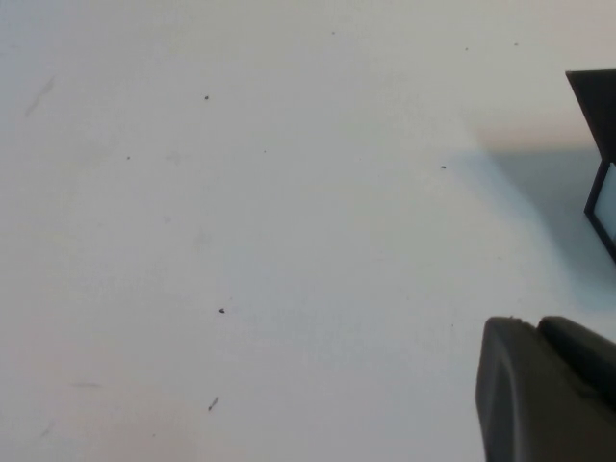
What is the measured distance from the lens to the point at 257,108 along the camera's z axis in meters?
0.391

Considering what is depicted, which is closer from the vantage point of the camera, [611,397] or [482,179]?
[611,397]

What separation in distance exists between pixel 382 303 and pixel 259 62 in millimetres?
243

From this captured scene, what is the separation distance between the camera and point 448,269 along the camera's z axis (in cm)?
27.8

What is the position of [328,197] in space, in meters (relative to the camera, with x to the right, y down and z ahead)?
(0.014, -0.023, 0.322)

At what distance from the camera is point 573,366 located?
0.094 metres

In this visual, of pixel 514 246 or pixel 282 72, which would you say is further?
pixel 282 72

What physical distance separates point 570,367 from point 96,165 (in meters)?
0.310

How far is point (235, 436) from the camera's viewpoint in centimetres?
22.4

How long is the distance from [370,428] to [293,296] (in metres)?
0.073

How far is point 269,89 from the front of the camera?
0.407 meters

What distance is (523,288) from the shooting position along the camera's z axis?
10.59 inches

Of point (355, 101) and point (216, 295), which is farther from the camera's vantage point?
point (355, 101)

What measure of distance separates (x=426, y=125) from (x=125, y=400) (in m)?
0.239

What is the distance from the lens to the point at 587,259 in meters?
0.280

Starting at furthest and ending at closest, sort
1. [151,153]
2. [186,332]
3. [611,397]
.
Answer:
[151,153] → [186,332] → [611,397]

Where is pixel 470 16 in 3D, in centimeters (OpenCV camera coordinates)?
(13.2, -17.7, 46.5)

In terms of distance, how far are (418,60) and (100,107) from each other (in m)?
0.225

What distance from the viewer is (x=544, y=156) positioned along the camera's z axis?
0.340 meters

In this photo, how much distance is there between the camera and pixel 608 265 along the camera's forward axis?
0.276 metres

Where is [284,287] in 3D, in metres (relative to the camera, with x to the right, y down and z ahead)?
(-0.009, 0.023, 0.275)

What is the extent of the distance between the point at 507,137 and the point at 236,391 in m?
0.225

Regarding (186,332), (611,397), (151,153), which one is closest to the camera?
(611,397)
